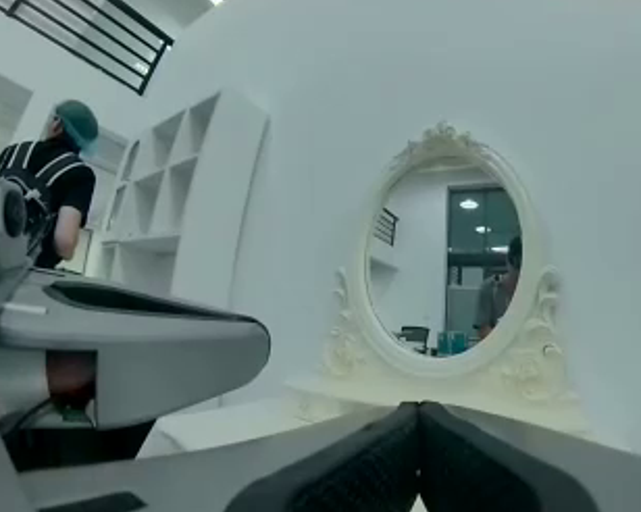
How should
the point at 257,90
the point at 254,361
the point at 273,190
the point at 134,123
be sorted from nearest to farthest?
the point at 254,361, the point at 273,190, the point at 257,90, the point at 134,123

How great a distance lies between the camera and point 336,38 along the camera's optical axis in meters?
1.223

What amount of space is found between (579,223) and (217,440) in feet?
2.998

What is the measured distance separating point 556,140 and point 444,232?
38.6 cm

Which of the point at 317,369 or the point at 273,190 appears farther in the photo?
the point at 273,190

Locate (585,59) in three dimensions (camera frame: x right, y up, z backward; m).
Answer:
(0.715, 0.583, -0.589)

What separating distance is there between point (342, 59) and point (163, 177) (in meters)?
0.866

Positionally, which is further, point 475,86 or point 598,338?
point 475,86

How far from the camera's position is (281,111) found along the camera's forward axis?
129.3 centimetres

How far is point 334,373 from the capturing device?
0.832 m

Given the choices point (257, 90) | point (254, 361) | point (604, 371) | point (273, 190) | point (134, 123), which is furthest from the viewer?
point (134, 123)

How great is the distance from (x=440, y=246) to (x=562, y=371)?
16.81 inches

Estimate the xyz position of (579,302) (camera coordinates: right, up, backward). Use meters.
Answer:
(0.541, -0.107, -0.513)

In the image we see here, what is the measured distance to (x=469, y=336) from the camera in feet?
2.223

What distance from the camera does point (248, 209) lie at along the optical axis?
125.8 cm

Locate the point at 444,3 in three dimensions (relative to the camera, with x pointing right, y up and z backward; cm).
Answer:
(40.9, 98.0, -93.8)

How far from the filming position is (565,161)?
58.7cm

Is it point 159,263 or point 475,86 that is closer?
point 475,86

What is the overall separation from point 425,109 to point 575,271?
643mm

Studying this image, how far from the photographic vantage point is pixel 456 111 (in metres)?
0.800

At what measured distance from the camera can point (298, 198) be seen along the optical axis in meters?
1.100

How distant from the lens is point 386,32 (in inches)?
41.74

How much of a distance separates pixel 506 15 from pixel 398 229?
0.843 m
